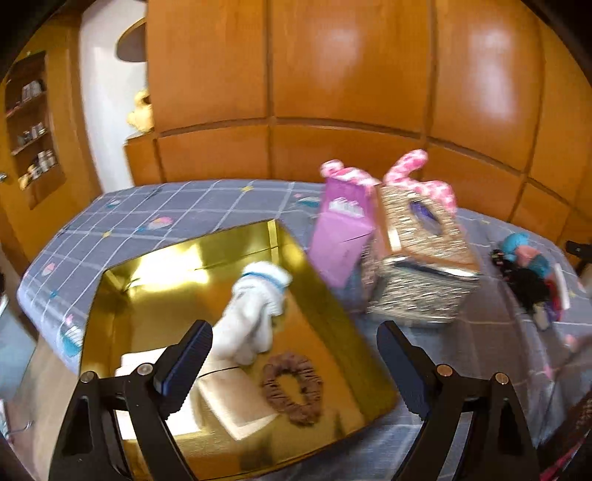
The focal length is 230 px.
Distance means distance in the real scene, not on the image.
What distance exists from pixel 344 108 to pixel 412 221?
14.76 inches

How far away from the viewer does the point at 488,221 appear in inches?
17.51

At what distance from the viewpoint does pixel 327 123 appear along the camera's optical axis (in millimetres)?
472

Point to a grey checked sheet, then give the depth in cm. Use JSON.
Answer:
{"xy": [207, 211], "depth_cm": 45.0}

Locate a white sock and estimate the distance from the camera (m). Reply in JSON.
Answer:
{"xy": [255, 307], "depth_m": 0.223}

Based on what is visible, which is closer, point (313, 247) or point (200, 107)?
point (313, 247)

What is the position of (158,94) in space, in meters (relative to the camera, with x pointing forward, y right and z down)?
(0.455, -0.404, -0.487)

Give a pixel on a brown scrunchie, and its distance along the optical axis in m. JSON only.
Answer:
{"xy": [292, 392], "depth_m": 0.188}

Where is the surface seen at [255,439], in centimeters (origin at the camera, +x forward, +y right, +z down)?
(15.1, -3.4, 16.0)

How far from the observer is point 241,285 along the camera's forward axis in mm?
232

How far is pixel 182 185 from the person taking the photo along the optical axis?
1.909ft

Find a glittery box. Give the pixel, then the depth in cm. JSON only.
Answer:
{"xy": [422, 259], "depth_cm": 18.0}

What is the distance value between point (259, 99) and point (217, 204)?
0.927 ft

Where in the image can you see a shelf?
(33, 129)

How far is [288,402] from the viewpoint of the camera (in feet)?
0.554

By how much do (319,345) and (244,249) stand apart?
175mm

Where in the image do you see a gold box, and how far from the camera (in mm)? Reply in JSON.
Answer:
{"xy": [333, 315], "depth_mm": 219}

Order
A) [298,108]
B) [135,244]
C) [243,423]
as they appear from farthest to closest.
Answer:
[298,108] > [135,244] > [243,423]

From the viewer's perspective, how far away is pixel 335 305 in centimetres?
21.0

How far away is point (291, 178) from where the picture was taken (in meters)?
0.580

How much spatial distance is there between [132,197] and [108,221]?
13.8 cm

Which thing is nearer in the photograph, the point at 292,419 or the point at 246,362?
the point at 292,419

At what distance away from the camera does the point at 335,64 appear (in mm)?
365
